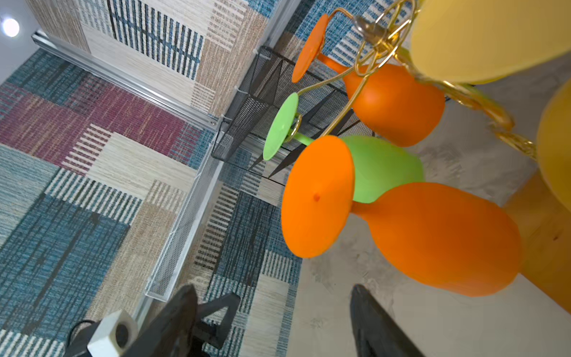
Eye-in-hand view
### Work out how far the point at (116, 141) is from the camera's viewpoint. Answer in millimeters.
674 millimeters

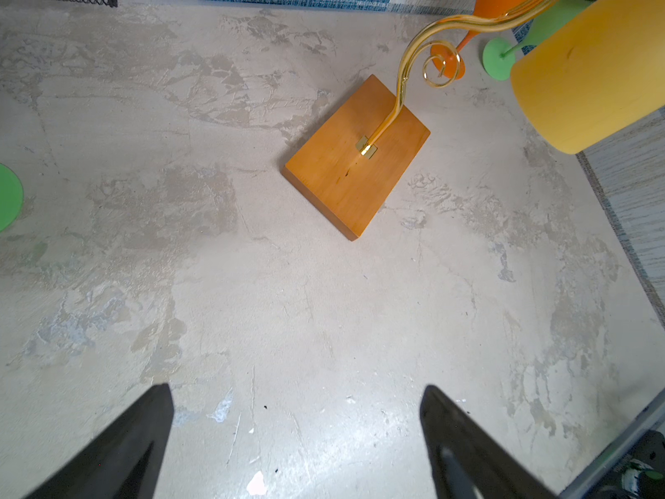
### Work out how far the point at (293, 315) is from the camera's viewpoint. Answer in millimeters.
307 millimeters

